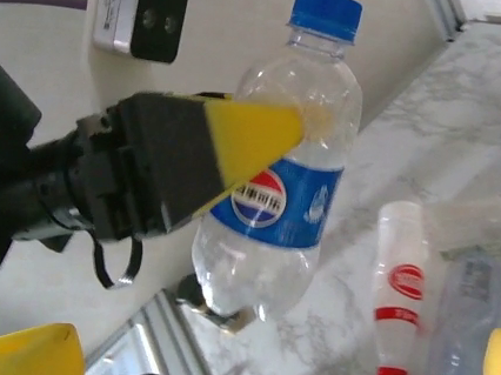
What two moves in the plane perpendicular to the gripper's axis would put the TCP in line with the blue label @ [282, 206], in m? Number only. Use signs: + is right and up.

[-0.001, -0.026]

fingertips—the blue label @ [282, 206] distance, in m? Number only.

0.112

